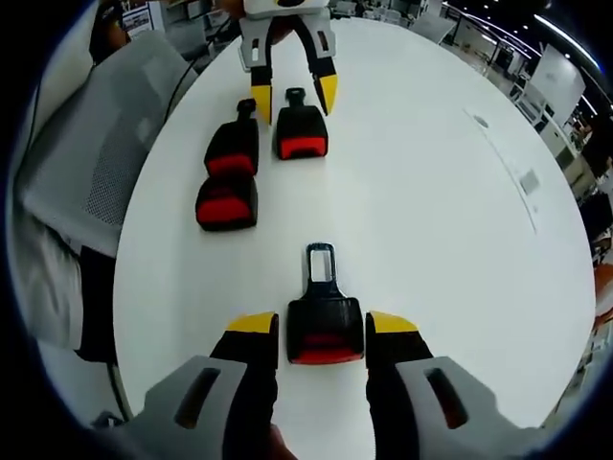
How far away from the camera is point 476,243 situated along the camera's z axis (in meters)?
0.175

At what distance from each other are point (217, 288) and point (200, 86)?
1.357ft

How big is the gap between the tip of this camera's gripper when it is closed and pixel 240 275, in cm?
7.2

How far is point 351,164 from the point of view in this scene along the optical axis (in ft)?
0.689

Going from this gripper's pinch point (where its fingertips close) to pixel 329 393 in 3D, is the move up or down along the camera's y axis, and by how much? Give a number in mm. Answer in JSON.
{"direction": "down", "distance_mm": 62}

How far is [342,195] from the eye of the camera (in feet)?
0.626

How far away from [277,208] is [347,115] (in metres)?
0.181

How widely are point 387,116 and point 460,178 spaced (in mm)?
143

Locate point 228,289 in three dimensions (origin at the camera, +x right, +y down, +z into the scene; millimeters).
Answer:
(-67, 48, 149)

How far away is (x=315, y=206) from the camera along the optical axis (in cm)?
18.4

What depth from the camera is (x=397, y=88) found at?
12.45 inches

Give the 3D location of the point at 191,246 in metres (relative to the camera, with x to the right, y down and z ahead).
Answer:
(-0.111, 0.015, 0.163)

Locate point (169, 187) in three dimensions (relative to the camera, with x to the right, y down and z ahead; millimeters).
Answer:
(-166, -50, 191)

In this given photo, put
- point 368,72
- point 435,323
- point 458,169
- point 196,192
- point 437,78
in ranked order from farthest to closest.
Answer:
point 437,78 > point 368,72 > point 458,169 > point 196,192 > point 435,323

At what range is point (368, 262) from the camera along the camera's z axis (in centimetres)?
16.3

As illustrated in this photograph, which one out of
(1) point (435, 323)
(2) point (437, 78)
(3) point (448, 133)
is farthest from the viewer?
(2) point (437, 78)

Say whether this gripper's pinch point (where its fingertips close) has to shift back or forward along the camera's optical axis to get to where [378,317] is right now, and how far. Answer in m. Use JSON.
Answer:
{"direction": "back", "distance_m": 0.028}

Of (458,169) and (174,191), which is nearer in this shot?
(174,191)

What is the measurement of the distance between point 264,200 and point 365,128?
0.552 ft

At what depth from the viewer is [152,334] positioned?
0.123 m

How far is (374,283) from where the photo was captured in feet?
0.512

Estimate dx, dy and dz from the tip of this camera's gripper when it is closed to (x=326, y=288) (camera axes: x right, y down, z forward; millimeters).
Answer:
(6, -21, 12)

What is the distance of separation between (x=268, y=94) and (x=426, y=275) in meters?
0.234

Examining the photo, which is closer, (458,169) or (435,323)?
(435,323)

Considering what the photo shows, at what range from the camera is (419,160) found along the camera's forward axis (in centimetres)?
22.2

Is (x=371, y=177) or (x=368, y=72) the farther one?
(x=368, y=72)

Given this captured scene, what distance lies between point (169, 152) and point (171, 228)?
12.9 centimetres
